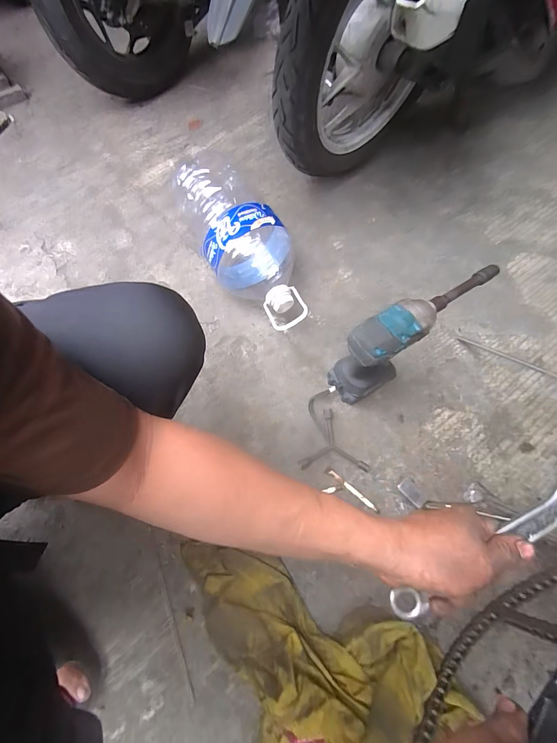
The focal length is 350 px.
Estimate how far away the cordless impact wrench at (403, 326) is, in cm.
60.1
